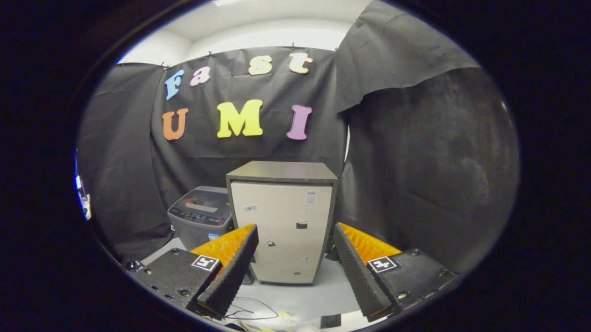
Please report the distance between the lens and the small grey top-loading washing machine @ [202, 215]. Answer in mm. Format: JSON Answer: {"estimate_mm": 594}
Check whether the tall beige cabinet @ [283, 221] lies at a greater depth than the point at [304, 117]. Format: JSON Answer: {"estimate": false}
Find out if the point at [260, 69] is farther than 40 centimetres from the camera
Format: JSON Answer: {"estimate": true}
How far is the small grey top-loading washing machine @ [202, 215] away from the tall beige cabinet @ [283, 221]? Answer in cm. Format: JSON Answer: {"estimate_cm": 42}
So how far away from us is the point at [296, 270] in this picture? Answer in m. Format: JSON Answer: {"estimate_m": 0.60}
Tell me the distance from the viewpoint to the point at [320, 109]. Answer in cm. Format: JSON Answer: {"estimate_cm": 104}
